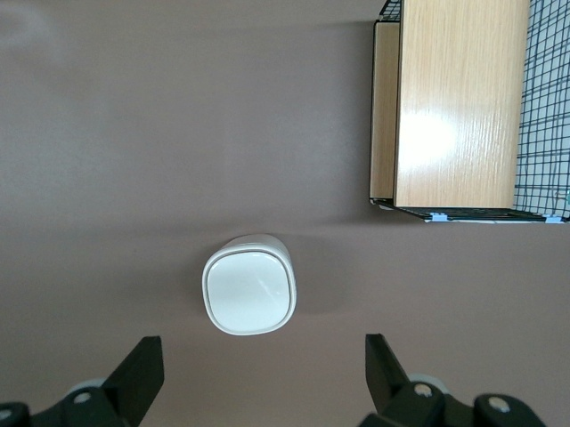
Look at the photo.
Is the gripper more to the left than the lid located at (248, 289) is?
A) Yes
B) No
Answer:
B) No
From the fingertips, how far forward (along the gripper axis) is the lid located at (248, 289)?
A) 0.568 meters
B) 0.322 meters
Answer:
B) 0.322 meters
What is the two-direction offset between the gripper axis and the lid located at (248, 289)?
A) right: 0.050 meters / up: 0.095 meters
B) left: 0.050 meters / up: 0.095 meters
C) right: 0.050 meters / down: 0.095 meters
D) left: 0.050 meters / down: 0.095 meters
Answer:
D) left: 0.050 meters / down: 0.095 meters
